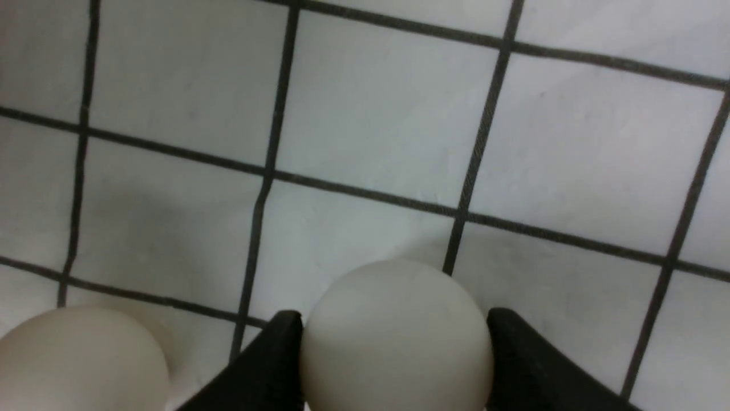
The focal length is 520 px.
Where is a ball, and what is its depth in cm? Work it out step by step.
Pixel: (396, 353)
Opposite edges: (303, 335), (489, 335)
Apparent size = 489 - 303 = 186 px
Real size: about 3.7 cm
Distance from the camera = focal length * real size / apparent size = 520 * 3.7 / 186 = 10.3 cm
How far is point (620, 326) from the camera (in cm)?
11.9
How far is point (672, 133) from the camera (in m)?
0.111
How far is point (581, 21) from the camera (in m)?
0.109
